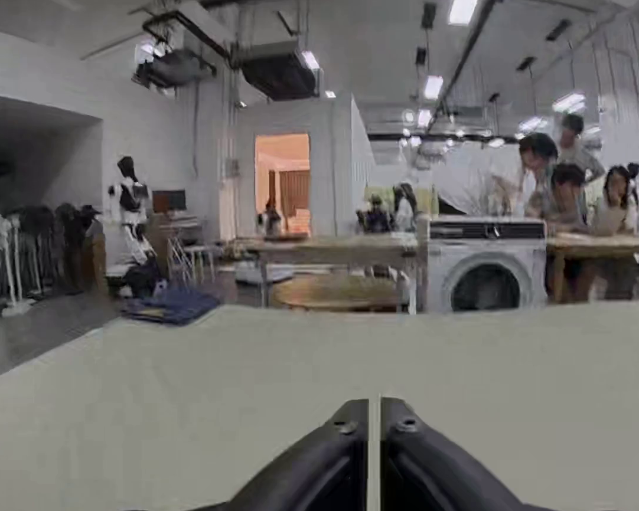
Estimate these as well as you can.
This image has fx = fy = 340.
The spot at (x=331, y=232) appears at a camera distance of 646.0 cm.
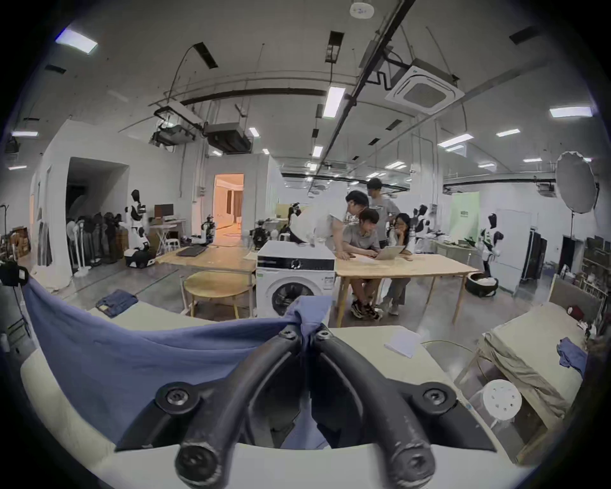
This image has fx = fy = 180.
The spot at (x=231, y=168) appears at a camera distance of 562.5 cm.
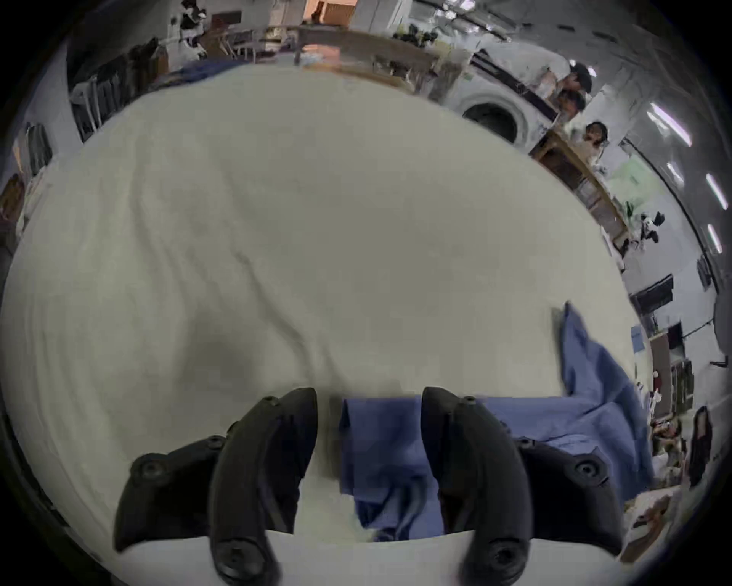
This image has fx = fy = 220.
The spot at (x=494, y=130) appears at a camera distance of 83.1 cm.
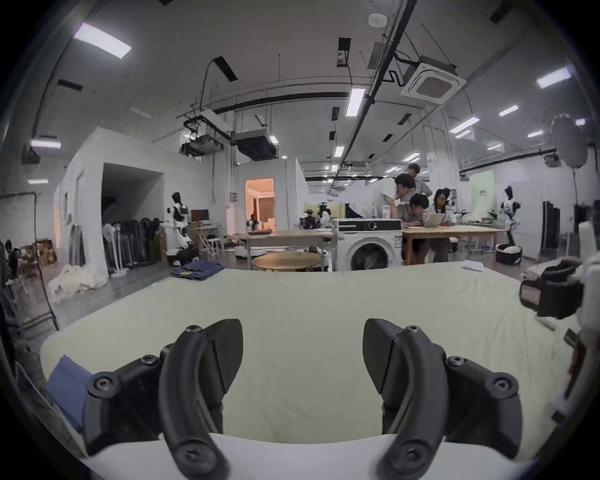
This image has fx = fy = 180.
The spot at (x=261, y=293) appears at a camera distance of 71.4 cm.
